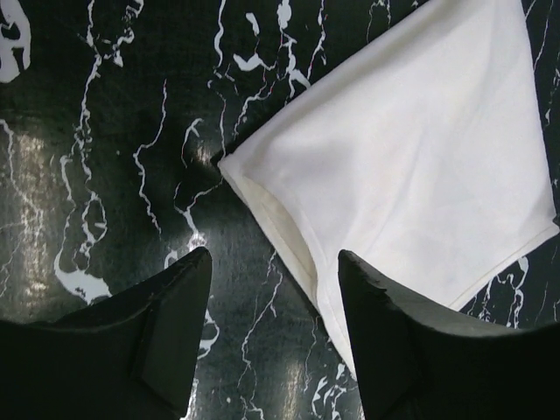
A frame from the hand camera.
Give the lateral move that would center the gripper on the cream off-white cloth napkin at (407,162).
3.6 inches to the right
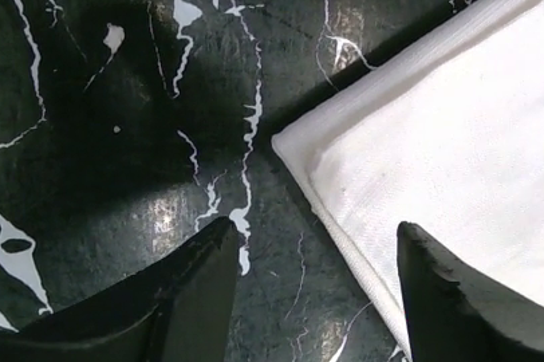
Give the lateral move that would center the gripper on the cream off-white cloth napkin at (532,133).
3.5 inches to the right
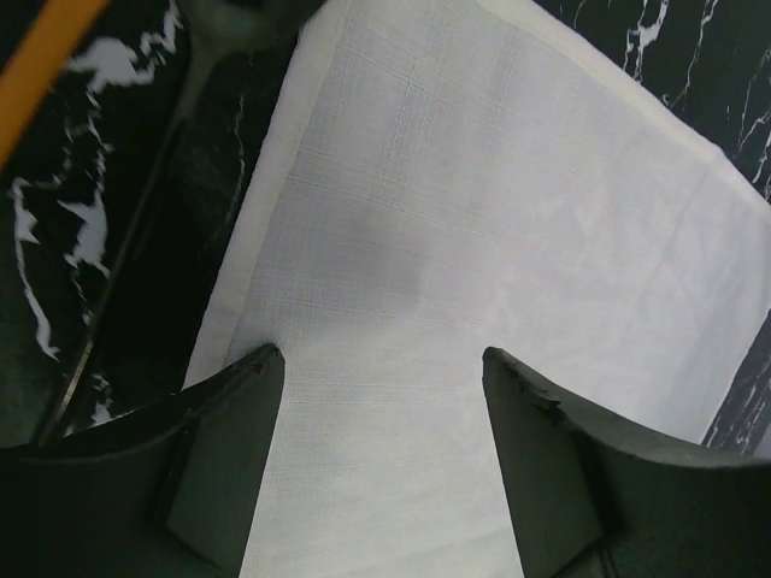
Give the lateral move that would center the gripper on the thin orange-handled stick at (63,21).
2.5 inches to the left
